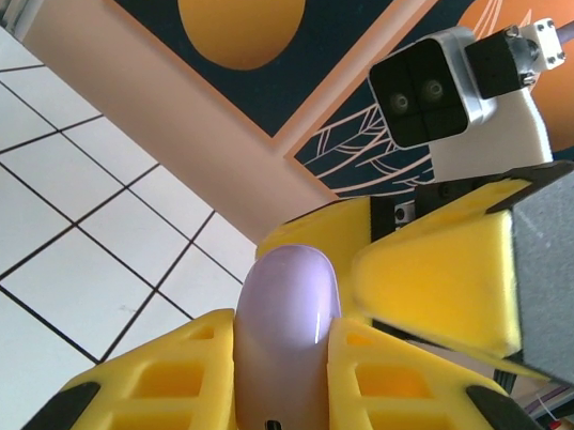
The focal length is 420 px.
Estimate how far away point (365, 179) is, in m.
0.623
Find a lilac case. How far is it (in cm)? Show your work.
Position in the image: (285, 341)
Opposite edges: (235, 341), (327, 341)
Span in pixels = 327 - 235 = 92 px
True span ≈ 1.8 cm
Depth = focal length · true span / span in pixels = 420 · 1.8 / 92 = 8.2 cm
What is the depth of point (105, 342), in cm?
34.0
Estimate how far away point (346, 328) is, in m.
0.086
